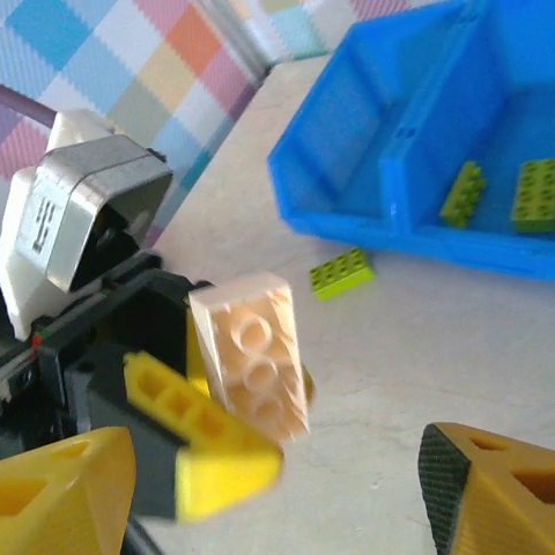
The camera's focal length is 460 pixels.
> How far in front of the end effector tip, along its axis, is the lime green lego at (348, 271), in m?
0.347 m
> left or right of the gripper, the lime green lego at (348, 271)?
right
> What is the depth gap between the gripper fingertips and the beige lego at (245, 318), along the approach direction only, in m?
0.065 m
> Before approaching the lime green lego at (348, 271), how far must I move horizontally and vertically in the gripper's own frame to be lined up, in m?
0.076 m to the right, 0.123 m down
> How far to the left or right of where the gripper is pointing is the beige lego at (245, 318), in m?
0.010 m to the left
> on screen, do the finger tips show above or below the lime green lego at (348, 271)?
below
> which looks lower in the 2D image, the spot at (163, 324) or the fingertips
the fingertips
